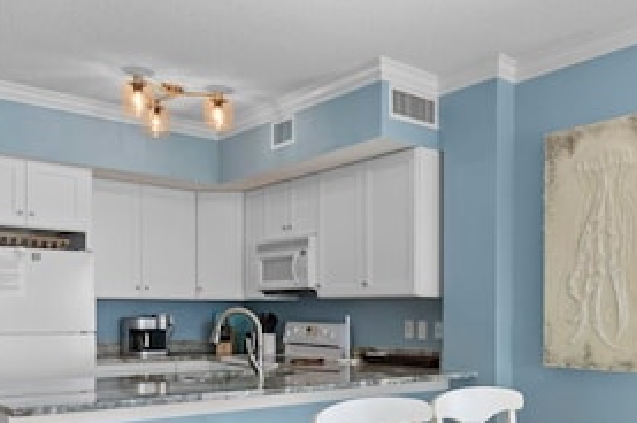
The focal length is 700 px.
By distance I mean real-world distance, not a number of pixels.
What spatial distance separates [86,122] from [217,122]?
1.74 metres

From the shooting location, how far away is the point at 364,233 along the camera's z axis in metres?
4.45

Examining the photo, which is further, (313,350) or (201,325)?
(201,325)

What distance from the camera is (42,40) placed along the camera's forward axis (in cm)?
397

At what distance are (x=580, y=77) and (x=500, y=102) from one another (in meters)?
0.47

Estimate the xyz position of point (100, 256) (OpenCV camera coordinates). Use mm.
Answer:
(-1537, 358, 5355)

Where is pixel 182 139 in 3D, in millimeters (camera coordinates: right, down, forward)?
(-938, -487, 5406)

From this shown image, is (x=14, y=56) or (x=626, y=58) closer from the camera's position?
(x=626, y=58)

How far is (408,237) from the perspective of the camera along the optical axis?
414cm

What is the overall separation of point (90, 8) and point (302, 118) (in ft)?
4.88

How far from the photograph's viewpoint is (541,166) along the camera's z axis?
12.2 ft

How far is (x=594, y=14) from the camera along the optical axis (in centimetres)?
328

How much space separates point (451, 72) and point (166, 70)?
163cm

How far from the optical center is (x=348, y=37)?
148 inches

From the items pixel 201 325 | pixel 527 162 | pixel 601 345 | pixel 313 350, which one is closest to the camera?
pixel 601 345

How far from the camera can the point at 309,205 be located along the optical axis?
4981 millimetres

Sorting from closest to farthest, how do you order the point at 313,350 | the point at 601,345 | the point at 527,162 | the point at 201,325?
1. the point at 601,345
2. the point at 527,162
3. the point at 313,350
4. the point at 201,325

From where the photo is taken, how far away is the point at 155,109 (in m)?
3.67

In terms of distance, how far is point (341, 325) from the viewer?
16.1 feet

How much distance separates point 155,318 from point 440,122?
8.88 ft

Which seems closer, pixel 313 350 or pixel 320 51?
pixel 320 51

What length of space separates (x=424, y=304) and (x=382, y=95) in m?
1.38

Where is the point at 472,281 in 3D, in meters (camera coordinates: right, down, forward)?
(0.88, 0.40, 3.87)
